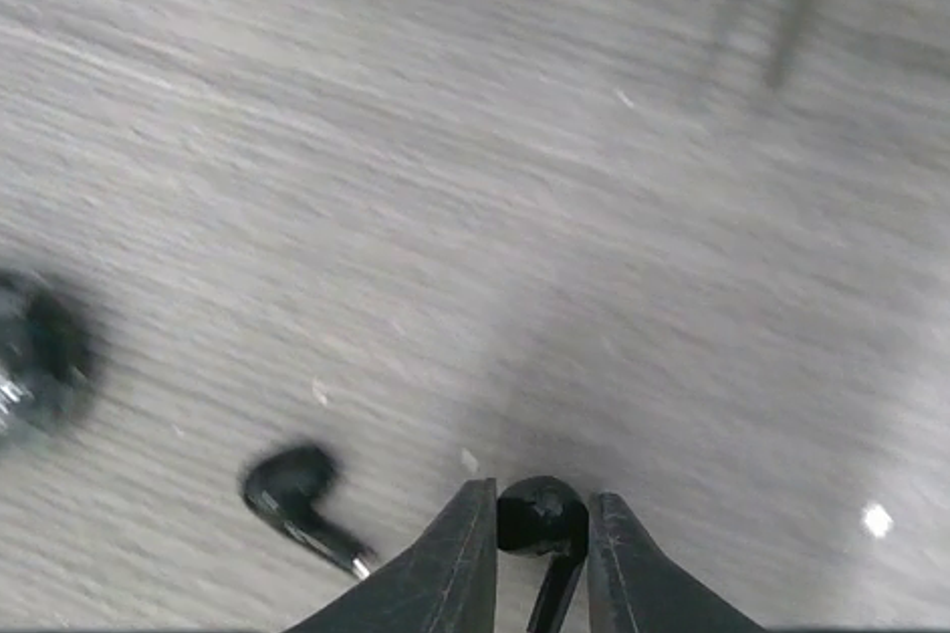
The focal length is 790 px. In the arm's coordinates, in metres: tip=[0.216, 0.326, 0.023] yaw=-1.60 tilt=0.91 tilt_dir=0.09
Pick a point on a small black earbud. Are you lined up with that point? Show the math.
Small black earbud: pixel (541, 509)
Where the gripper would land if lowered straight down: (540, 517)
Error right in the picture ≈ 0.001 m
Error up in the picture ≈ 0.002 m
Picture right, in the arm's axes = (cos(yaw), sin(yaw)) = (cos(-1.60), sin(-1.60)) = (-0.029, -1.000)
Picture up, in the arm's axes = (-sin(yaw), cos(yaw)) = (1.000, -0.029)
Move = error right * picture right + error up * picture up = 0.001 * (-0.029, -1.000) + 0.002 * (1.000, -0.029) = (0.002, -0.001) m
Goal = tip + move = (0.216, 0.326) + (0.002, -0.001) = (0.218, 0.325) m
Distance to move = sqrt(0.002^2 + (-0.001)^2) = 0.002 m
Lined up (within 0.02 m)? 0.002 < 0.02, so yes
